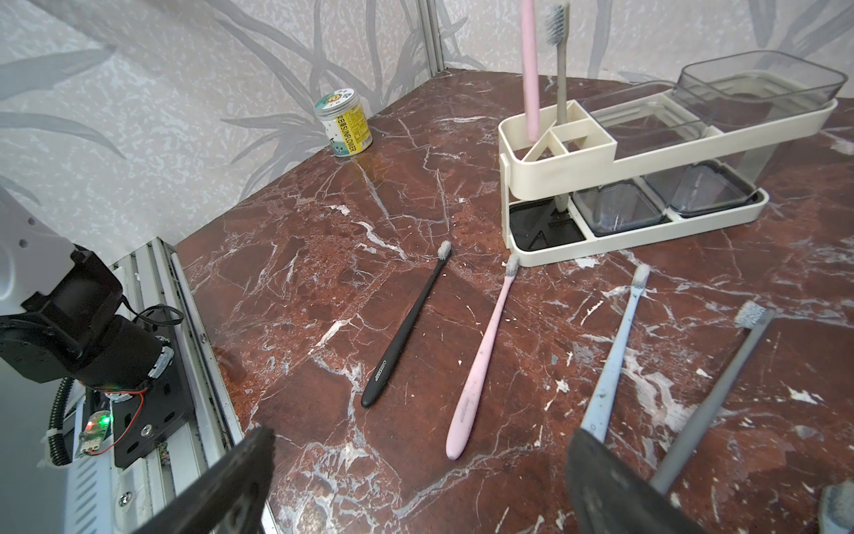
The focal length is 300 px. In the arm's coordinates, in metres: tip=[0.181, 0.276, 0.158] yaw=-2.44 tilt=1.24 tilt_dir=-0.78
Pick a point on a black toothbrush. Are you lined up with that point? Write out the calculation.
Black toothbrush: pixel (384, 370)
Spot straight below the gripper: (476, 513)
Error right in the image ≈ -0.069 m
Error up in the image ≈ 0.098 m
Image right, in the arm's axes = (cos(yaw), sin(yaw)) = (cos(-2.44), sin(-2.44)) = (-0.764, -0.645)
Image up, in the arm's axes = (-sin(yaw), cos(yaw)) = (0.645, -0.764)
Move = error right · image right + error up · image up = -0.069 · (-0.764, -0.645) + 0.098 · (0.645, -0.764) = (0.116, -0.030) m
New position = tip + move = (0.181, 0.276) + (0.116, -0.030) = (0.297, 0.246) m
Length of the move = √(0.116² + (-0.030)²) = 0.120 m
Lined up (within 0.02 m)? 0.120 ≥ 0.02, so no
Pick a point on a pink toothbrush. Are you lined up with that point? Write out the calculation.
Pink toothbrush: pixel (469, 399)
Spot straight below the gripper: (476, 513)
Error right in the image ≈ 0.004 m
Error up in the image ≈ 0.066 m
Image right, in the arm's axes = (cos(yaw), sin(yaw)) = (cos(-2.44), sin(-2.44)) = (-0.764, -0.645)
Image up, in the arm's axes = (-sin(yaw), cos(yaw)) = (0.645, -0.764)
Move = error right · image right + error up · image up = 0.004 · (-0.764, -0.645) + 0.066 · (0.645, -0.764) = (0.040, -0.053) m
New position = tip + move = (0.181, 0.276) + (0.040, -0.053) = (0.221, 0.223) m
Length of the move = √(0.040² + (-0.053)²) = 0.066 m
Lined up (within 0.02 m)? 0.066 ≥ 0.02, so no
